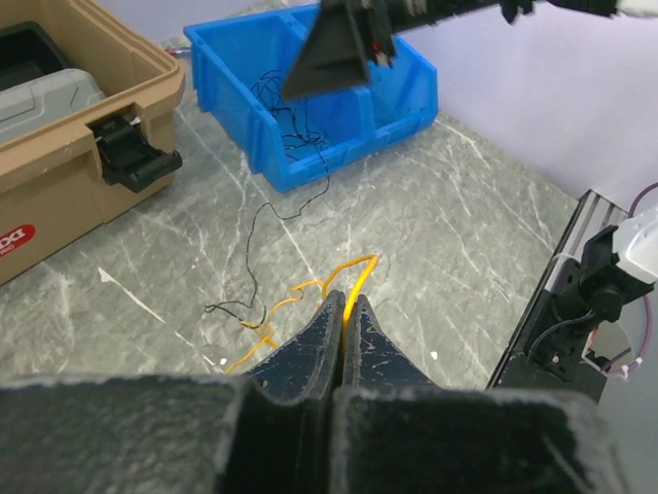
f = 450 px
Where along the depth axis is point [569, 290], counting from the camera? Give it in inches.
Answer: 22.1
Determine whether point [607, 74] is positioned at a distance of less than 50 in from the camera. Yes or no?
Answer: Yes
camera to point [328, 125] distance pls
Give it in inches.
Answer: 26.6
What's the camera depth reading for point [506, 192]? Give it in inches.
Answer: 28.2
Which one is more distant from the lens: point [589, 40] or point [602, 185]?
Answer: point [602, 185]
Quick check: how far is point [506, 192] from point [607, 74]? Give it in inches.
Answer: 9.0
